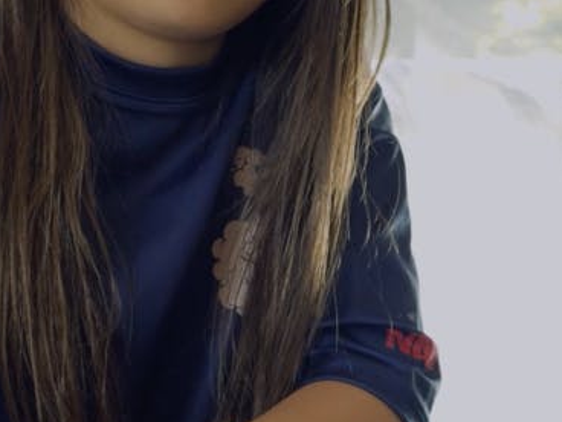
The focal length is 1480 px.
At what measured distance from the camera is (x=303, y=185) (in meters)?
0.89

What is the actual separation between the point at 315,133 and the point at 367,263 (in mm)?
86

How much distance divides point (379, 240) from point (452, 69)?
0.87 m

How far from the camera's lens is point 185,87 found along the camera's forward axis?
36.3 inches

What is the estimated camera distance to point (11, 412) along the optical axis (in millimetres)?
829

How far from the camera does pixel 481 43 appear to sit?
7.67 ft

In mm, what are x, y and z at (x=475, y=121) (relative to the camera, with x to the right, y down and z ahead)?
(226, -104, 1716)

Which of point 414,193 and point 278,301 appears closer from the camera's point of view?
point 278,301

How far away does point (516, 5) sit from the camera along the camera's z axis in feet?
7.80

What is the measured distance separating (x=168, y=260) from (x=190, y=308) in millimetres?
38

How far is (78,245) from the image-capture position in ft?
2.74

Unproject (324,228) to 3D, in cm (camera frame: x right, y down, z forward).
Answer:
(3, 1, 87)

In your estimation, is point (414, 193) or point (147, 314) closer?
point (147, 314)

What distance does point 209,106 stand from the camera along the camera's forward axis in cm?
94

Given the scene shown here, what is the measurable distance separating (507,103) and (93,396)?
3.35ft

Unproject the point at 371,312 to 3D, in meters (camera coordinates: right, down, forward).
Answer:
(0.05, 0.06, 0.86)

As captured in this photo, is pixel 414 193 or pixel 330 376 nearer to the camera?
pixel 330 376

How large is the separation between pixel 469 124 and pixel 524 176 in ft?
0.35

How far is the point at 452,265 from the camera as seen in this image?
1659 millimetres

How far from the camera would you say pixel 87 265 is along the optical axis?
85 cm

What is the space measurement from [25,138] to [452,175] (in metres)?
0.91
